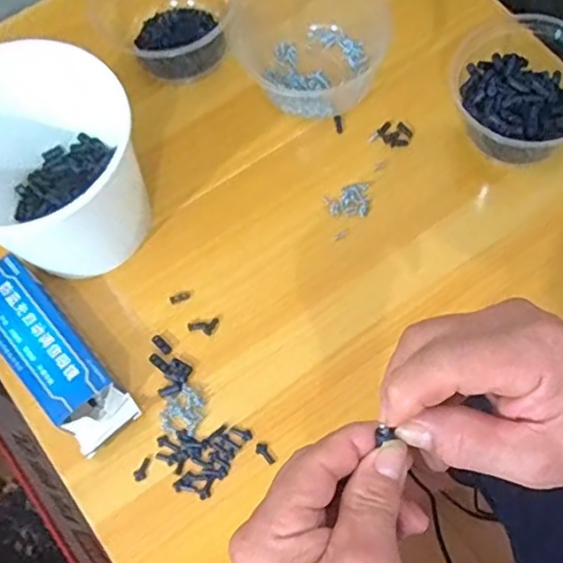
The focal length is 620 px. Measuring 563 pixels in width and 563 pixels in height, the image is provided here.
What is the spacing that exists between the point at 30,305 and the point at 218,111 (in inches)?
10.36

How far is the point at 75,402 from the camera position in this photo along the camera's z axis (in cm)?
51.0

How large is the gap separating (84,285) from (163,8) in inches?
10.96

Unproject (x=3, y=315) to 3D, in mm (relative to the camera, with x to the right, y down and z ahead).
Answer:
(-223, 33, 549)

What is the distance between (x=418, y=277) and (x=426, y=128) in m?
0.15

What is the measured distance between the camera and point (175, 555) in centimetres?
46.9

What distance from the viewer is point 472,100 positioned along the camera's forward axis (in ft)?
1.80

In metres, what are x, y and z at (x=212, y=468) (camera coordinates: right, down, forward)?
(-0.055, 0.153, 0.496)

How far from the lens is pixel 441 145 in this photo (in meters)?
0.59

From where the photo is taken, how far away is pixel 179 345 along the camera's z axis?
1.799 feet

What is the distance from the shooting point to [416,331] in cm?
26.3

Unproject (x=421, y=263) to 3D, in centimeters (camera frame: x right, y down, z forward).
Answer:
(12.6, -1.4, 54.8)

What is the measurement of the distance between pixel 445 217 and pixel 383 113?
12.6cm

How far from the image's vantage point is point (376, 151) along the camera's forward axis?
2.005ft

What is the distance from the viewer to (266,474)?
1.593 ft

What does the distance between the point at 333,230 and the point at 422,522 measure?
354 millimetres

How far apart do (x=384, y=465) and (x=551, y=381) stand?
0.08 m

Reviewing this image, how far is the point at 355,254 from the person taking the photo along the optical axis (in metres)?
0.56
